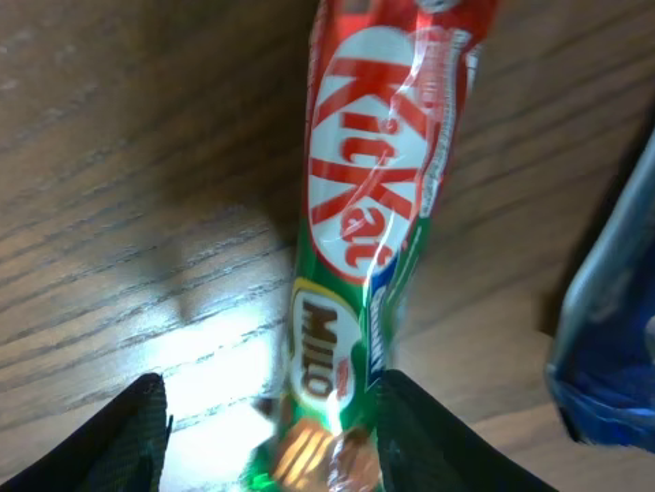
Q1. Do we move right or left to line up with the blue packet?
A1. right

Q2. For the blue packet, give the up-or-down offset from the gripper's boresight in the wrist image. Give it in centimeters. Number only. Count down as positive.
A2. -1.2

Q3. From this vantage point, how far off is the blue packet (centimeters)? Number only.
A3. 9.0

